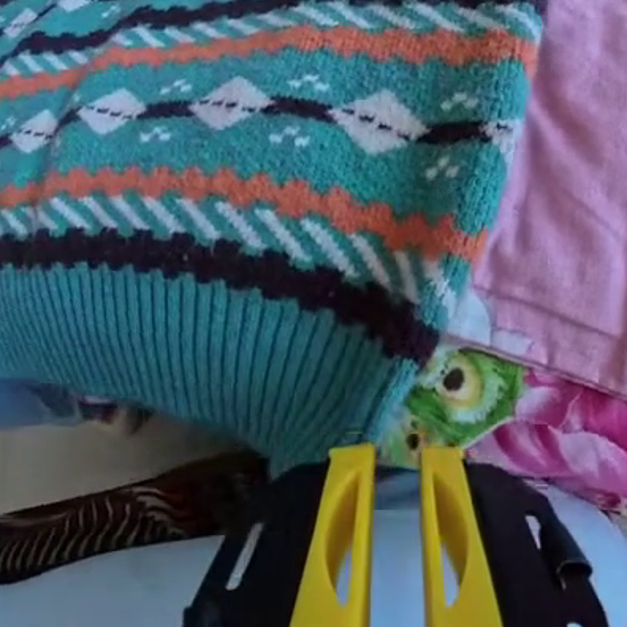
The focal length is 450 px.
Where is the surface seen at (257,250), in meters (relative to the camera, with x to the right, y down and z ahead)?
(-0.022, -0.024, 0.175)

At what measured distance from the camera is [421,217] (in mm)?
160

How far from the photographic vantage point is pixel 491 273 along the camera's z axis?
0.162m

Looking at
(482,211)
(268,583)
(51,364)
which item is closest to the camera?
(268,583)

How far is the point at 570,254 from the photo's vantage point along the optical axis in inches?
6.07

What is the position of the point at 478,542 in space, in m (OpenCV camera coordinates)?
(0.031, 0.043, 0.073)

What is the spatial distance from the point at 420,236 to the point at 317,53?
3.83 inches

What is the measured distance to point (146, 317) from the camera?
192mm

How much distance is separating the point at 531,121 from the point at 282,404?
0.155m

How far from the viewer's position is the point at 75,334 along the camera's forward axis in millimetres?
208

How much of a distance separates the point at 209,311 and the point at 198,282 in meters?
0.012

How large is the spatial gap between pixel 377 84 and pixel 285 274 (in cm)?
8.5

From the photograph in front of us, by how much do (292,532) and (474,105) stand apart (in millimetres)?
158

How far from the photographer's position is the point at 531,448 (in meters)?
0.162

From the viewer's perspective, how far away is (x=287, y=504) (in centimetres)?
9.2

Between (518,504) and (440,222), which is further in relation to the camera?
(440,222)

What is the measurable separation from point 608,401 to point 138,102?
0.806 feet

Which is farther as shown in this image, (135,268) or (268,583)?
(135,268)

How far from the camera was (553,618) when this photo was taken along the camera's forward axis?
5.4 centimetres

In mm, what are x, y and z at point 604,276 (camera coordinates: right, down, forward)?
(108, -20, 150)

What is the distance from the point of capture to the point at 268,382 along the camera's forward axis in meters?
0.185

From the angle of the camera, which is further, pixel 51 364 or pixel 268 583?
pixel 51 364

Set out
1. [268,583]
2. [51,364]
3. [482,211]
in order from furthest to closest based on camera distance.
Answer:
[51,364]
[482,211]
[268,583]
